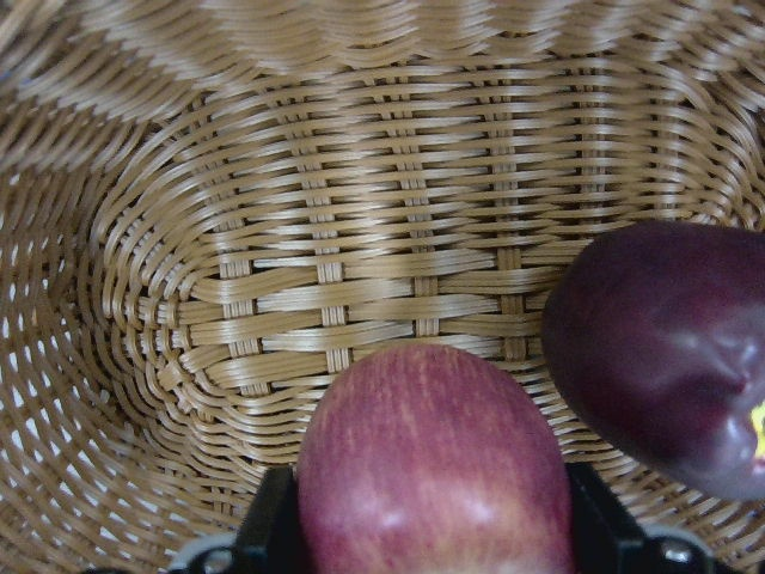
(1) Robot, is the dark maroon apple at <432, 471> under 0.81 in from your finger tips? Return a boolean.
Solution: False
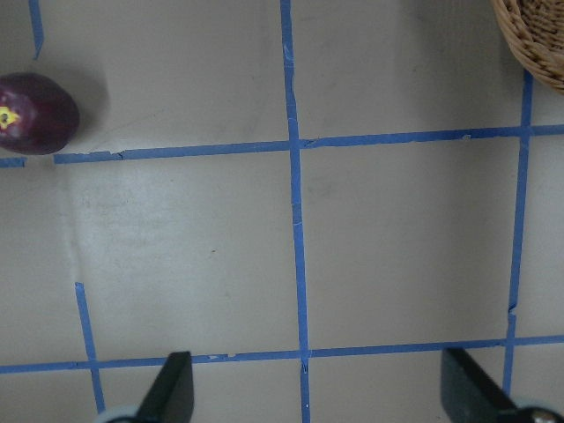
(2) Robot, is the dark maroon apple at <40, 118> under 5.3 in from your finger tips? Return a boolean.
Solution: False
